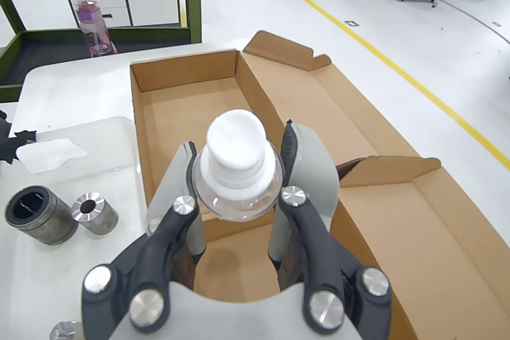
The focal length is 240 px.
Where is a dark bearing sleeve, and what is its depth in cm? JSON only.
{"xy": [37, 214], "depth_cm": 25.8}
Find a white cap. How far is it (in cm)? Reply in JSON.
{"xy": [236, 150], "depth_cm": 8.3}
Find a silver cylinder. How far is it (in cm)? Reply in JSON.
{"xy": [96, 212], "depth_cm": 28.5}
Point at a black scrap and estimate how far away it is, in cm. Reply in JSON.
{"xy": [9, 143], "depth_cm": 28.0}
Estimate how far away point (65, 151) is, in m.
0.318
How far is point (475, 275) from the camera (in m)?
0.313
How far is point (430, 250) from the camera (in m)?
0.307
